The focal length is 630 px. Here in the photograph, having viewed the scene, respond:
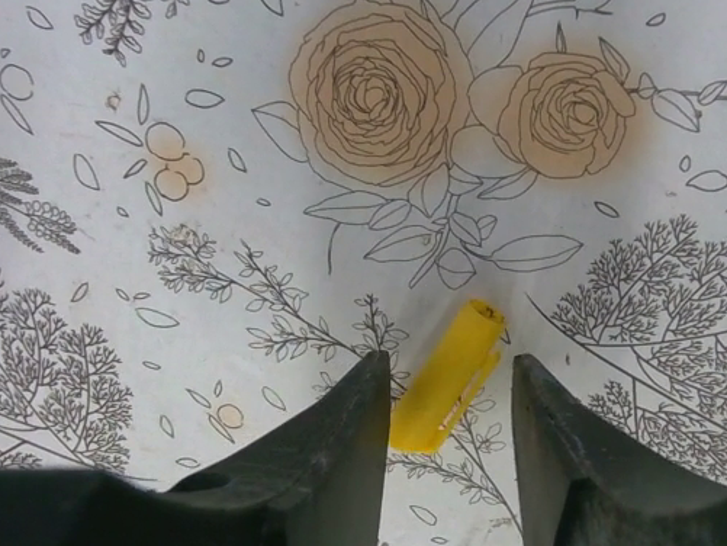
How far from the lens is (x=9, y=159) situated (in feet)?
0.542

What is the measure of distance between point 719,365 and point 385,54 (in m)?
0.104

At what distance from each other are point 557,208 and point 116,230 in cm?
10.7

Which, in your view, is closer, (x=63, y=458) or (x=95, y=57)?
(x=95, y=57)

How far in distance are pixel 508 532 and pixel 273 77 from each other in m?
0.129

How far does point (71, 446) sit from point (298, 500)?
0.146 meters

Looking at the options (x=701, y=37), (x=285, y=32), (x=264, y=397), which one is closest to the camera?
(x=701, y=37)

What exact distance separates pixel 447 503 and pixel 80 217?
11.9 centimetres

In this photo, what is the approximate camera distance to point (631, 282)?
13.7cm

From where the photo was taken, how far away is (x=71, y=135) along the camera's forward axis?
0.159 m

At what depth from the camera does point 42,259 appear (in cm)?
17.2

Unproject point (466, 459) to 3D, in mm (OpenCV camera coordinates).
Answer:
(27, 49, 161)

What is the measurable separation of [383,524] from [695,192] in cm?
11.9

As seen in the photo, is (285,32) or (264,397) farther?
(264,397)

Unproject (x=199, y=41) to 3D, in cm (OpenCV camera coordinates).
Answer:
(-3.5, -5.0, 14.5)

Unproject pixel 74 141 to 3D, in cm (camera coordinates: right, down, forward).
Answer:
(-6.7, -3.1, 15.9)

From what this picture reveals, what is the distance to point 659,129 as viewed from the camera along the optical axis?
126 mm

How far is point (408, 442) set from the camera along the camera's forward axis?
0.492 feet

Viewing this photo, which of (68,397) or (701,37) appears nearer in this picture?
(701,37)

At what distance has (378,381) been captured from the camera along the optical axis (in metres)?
0.127

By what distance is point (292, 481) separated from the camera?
0.076 metres

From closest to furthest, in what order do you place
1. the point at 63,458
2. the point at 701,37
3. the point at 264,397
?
the point at 701,37 → the point at 264,397 → the point at 63,458

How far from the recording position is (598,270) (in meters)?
0.138
